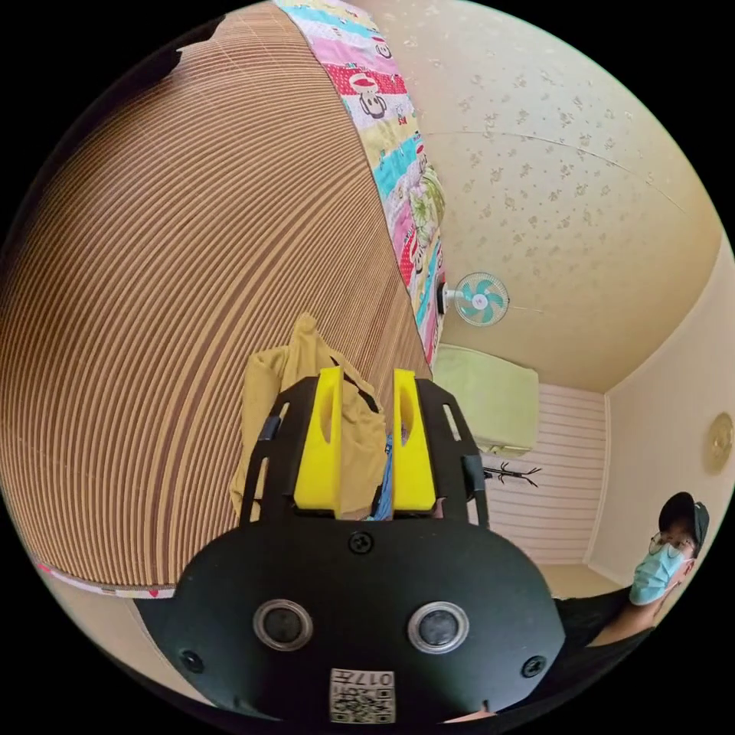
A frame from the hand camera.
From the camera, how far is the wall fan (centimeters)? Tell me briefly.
The scene depth at the wall fan is 125.3 centimeters.

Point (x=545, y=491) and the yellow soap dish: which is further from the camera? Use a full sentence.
No yellow soap dish in view, so I can't say.

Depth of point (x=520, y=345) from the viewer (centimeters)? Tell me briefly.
The distance from the camera to point (x=520, y=345) is 183.8 centimeters.

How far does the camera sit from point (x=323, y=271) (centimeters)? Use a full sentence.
Seen from the camera, point (x=323, y=271) lies at a depth of 33.7 centimeters.

